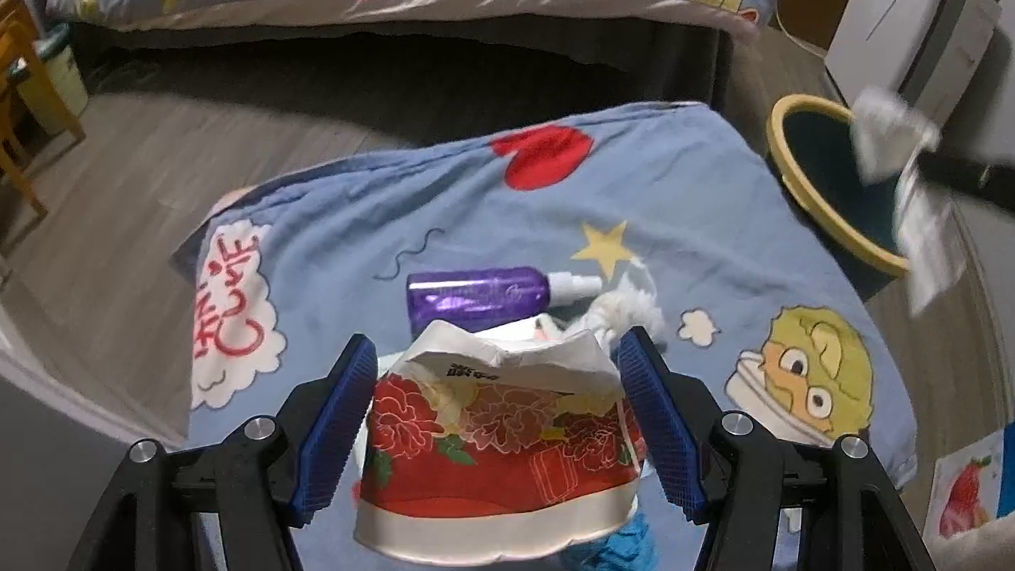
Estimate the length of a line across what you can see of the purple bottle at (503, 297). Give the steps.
True size ≈ 12.7 cm
Endpoints: (407, 306), (601, 289)
Apparent size = sqrt((601 - 407)^2 + (306 - 289)^2) = 195 px
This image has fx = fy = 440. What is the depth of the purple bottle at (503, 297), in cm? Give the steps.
Depth = focal length * true size / apparent size = 440 * 12.7 / 195 = 28.7 cm
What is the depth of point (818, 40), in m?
1.152
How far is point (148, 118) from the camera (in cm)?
79.0
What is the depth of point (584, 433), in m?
0.117
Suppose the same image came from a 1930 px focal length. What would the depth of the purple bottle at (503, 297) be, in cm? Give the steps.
Depth = focal length * true size / apparent size = 1930 * 12.7 / 195 = 125.7 cm
